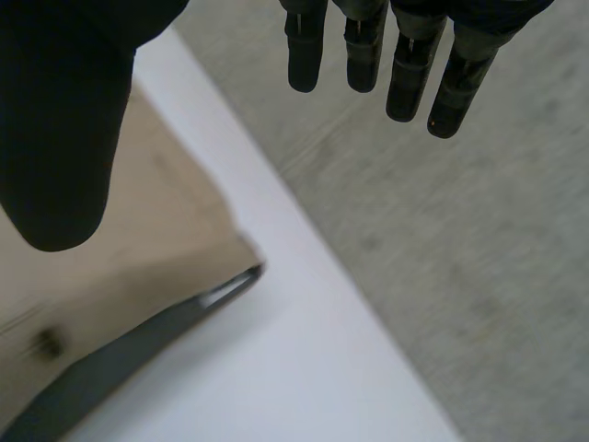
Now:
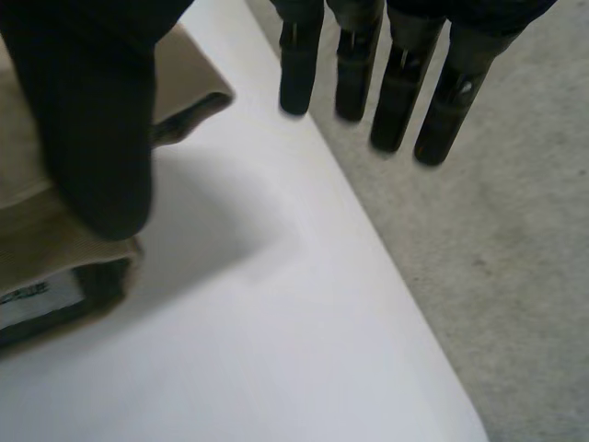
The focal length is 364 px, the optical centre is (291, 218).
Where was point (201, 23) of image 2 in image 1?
[211, 167]
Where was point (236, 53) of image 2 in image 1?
[240, 183]
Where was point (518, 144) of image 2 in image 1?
[476, 231]
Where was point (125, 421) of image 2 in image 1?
out of view
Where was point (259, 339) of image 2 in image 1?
[269, 422]
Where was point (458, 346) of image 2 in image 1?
[458, 410]
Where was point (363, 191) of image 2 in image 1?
[356, 276]
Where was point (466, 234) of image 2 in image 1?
[447, 308]
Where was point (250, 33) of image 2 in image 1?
[251, 160]
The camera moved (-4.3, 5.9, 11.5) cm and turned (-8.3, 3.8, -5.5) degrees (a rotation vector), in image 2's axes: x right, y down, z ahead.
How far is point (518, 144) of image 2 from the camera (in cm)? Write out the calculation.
Match in image 1: (476, 231)
Lens distortion: small
Corrected for the turn = (476, 231) rotated by (8.3, -3.8, 5.5) degrees = (447, 195)
Shift in x = 447 - 518 = -71 px
Pixels from centre = 447 - 291 = 156 px
Depth = (focal length × move right - pixels from centre × move ahead) / shift = (364 × (-4.3) - 156 × 11.5) / (-71) = (-1565.2 - 1794) / (-71) = -3359.2 / (-71) = 47.3 cm
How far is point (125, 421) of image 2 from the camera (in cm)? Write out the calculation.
Match in image 1: out of view, so can't triangulate
Depth ≈ 21.4 cm
